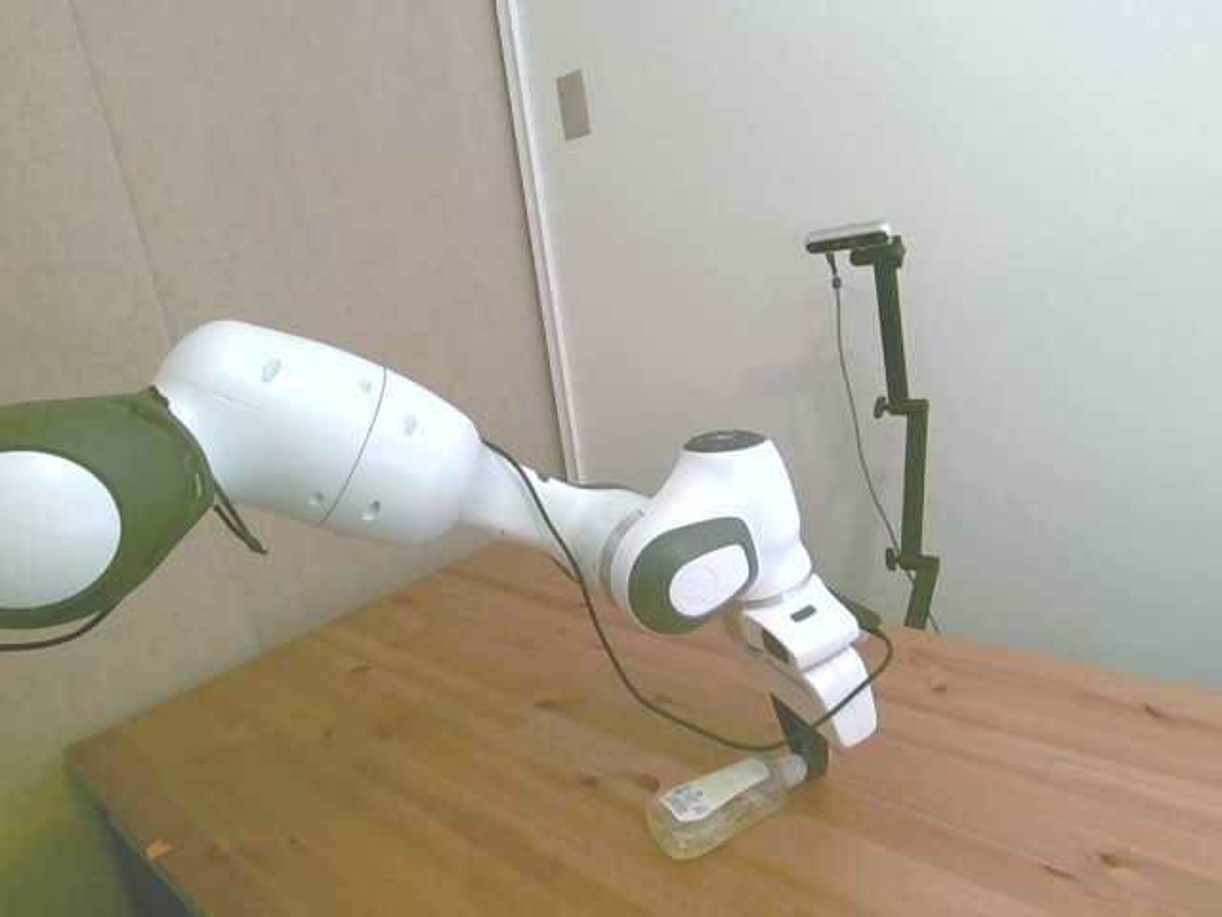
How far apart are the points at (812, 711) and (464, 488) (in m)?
0.350
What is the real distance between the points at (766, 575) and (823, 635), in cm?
6.2
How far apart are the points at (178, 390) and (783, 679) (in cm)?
50.6
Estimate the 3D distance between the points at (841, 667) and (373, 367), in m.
0.408
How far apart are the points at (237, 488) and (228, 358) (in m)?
0.072
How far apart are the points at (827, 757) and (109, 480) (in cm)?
61.2
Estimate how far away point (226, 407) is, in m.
0.400
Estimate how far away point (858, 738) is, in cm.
58.3
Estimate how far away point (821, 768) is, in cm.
69.0
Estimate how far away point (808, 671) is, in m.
0.580
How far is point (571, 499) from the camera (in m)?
0.636
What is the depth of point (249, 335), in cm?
41.9
